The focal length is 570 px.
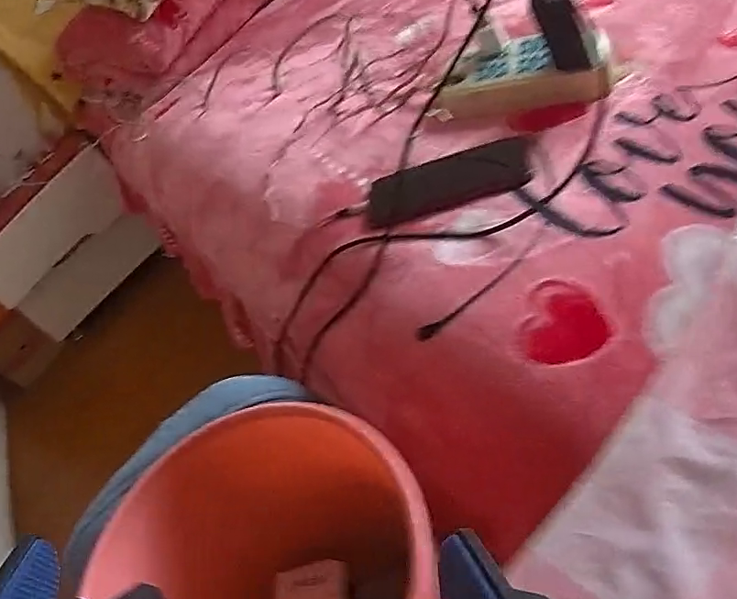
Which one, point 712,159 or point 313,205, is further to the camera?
point 313,205

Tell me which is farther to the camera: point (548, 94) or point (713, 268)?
point (548, 94)

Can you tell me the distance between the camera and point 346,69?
2.421ft

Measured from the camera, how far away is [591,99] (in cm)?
44.2

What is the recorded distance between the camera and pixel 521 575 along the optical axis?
0.13 m

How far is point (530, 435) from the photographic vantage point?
262 mm

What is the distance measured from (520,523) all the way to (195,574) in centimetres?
22.0

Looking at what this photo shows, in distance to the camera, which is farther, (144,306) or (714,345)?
(144,306)

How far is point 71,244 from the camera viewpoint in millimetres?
1444

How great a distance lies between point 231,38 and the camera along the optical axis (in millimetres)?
1282

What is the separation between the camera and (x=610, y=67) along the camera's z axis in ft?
1.46

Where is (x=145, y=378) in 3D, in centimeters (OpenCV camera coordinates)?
(-55.4, 19.0, 132.3)

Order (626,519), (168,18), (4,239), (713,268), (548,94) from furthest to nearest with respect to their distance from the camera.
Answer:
(4,239) > (168,18) > (548,94) > (713,268) > (626,519)

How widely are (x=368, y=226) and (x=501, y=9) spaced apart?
1.412ft

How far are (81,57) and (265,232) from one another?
3.970ft

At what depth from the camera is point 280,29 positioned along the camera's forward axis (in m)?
1.10

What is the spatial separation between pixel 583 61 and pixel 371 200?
0.23 m

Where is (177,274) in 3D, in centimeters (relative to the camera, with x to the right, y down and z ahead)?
(-55.2, -8.1, 158.8)

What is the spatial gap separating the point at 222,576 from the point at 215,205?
45.8 cm

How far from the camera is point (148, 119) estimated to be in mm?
1141

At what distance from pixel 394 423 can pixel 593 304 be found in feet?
0.47

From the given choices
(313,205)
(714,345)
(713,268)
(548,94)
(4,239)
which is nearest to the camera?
(714,345)

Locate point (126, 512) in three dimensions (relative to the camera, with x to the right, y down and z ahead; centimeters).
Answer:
(-14.5, 12.8, 30.3)
